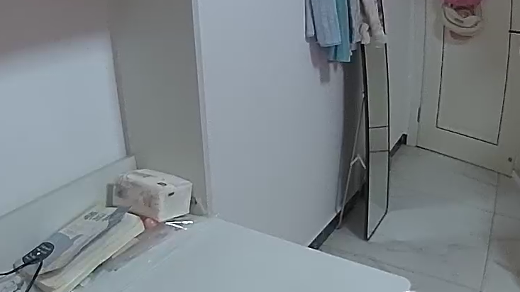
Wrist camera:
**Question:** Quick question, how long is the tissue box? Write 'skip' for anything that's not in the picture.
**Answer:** 158 mm

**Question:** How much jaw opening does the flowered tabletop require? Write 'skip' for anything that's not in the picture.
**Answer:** skip

